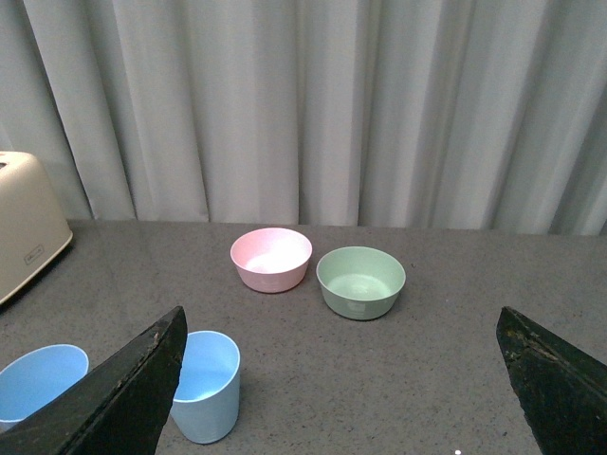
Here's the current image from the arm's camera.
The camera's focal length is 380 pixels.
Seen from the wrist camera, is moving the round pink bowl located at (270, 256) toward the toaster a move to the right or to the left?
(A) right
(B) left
(B) left
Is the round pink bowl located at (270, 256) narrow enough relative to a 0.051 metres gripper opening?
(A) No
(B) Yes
(A) No
